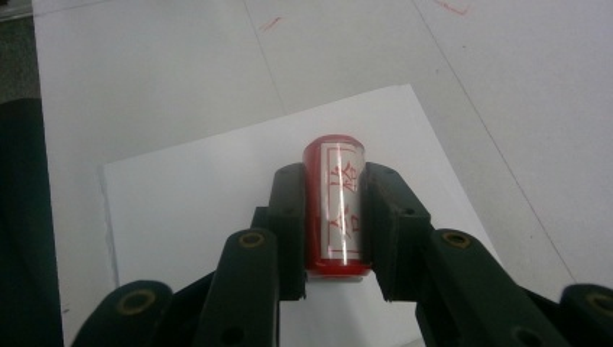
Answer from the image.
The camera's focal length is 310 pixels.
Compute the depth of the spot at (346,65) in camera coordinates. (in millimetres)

Approximately 161 mm

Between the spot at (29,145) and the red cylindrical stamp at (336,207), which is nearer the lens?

The red cylindrical stamp at (336,207)

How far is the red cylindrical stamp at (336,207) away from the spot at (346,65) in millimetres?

Approximately 95 mm

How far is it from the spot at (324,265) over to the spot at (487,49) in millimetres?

Approximately 155 mm

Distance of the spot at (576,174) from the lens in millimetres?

Approximately 147 mm

